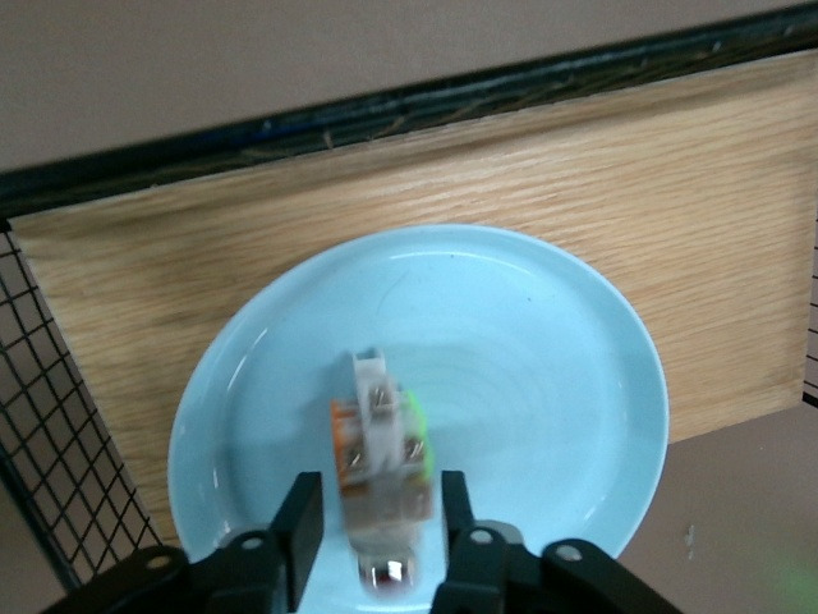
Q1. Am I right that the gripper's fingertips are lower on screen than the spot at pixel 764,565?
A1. No.

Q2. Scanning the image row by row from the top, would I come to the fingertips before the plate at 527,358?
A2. No.

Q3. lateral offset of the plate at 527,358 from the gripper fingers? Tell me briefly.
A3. Best guess: 5.4 cm to the right.

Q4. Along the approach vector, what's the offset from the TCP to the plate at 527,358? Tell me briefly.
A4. Something like 3.1 cm.

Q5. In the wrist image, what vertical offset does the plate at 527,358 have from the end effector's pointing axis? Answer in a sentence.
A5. The plate at 527,358 is 4.2 cm up.

